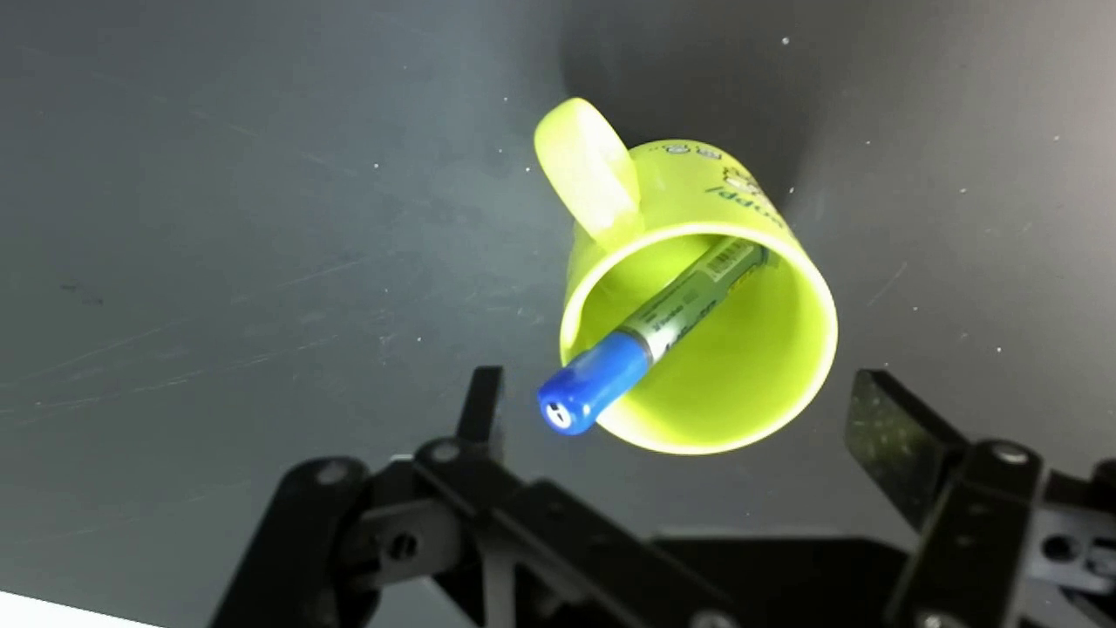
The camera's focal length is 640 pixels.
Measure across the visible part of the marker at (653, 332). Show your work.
True size: about 1.7 cm
Endpoints: (634, 312), (669, 349)
Size in pixels = sqrt((669 - 634)^2 + (349 - 312)^2) = 51 px
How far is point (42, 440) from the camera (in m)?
0.372
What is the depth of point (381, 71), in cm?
25.5
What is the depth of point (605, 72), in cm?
25.1
